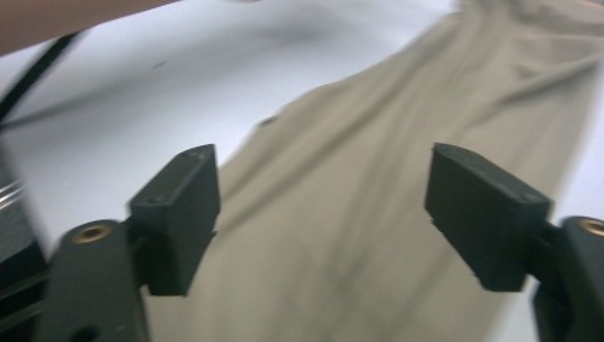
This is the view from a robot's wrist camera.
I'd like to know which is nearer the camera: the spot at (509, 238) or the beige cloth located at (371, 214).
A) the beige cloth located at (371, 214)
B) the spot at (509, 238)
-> B
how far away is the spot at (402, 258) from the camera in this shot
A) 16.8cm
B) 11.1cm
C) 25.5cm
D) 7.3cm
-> A
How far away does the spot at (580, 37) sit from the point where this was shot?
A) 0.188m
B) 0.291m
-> B
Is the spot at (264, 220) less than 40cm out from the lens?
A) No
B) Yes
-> B
